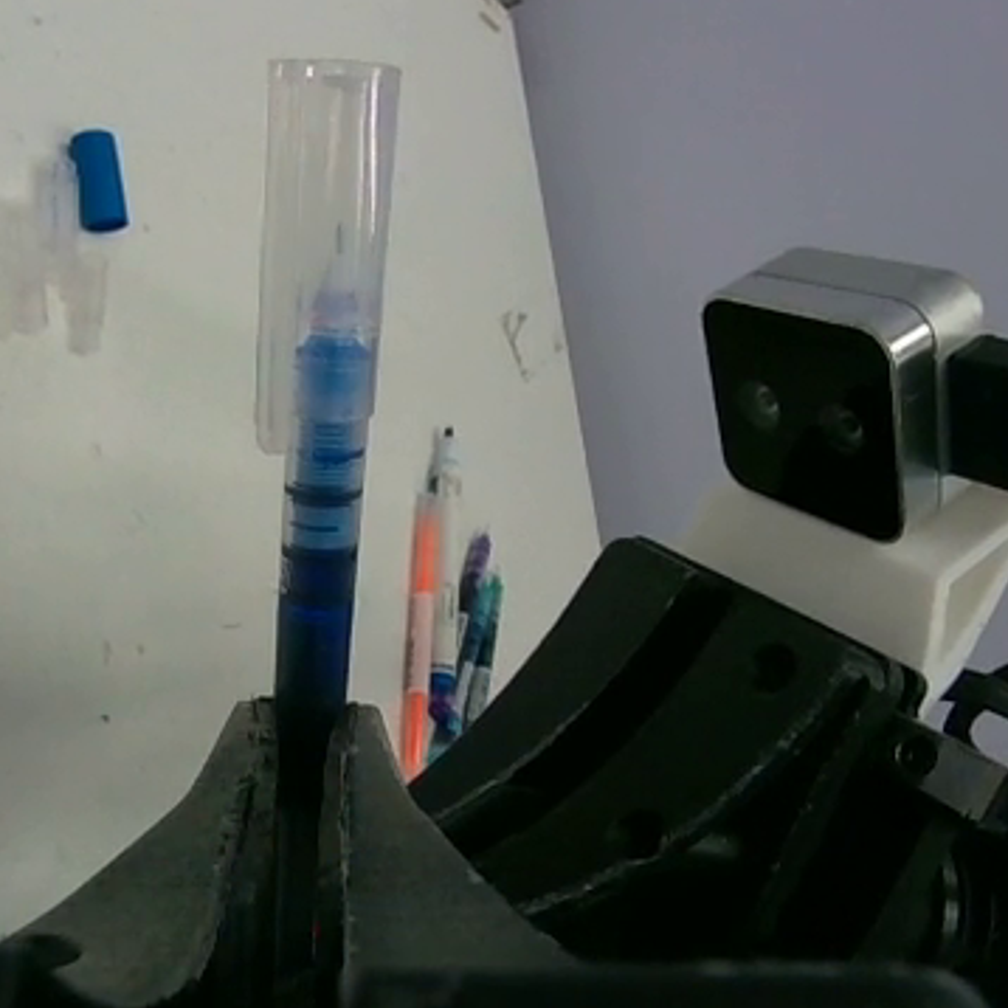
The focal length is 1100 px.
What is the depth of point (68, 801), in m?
0.32
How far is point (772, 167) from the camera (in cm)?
73.5
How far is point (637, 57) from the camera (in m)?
0.79
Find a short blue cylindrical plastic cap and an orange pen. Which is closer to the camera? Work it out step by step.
Short blue cylindrical plastic cap: at (94, 145), depth ≈ 36.3 cm
Orange pen: at (423, 550), depth ≈ 52.0 cm
Depths: 36.3 < 52.0
Closer to the camera: short blue cylindrical plastic cap
